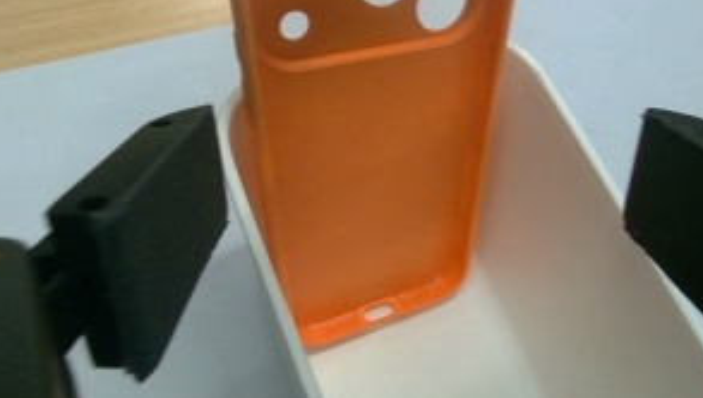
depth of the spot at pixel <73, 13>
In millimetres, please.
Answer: 286
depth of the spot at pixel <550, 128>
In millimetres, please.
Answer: 153
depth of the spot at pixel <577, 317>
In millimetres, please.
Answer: 167
